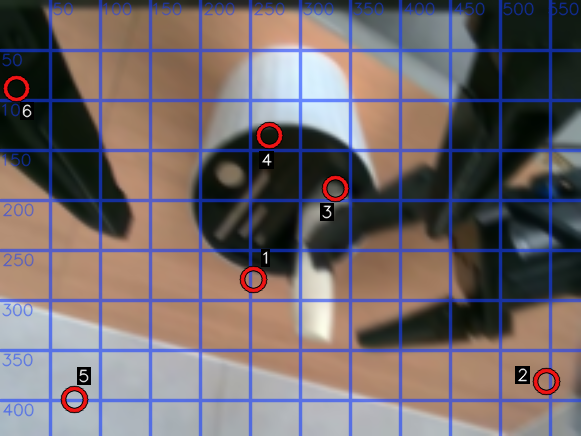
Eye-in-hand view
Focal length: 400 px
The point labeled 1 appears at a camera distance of 0.680 m.
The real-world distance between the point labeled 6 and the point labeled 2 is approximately 1.140 m.
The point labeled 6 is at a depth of 0.085 m.
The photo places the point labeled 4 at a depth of 0.298 m.
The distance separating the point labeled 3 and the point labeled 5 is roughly 0.528 m.
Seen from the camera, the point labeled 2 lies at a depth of 0.910 m.
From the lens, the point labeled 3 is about 0.325 m away.
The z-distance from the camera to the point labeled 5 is 0.589 m.
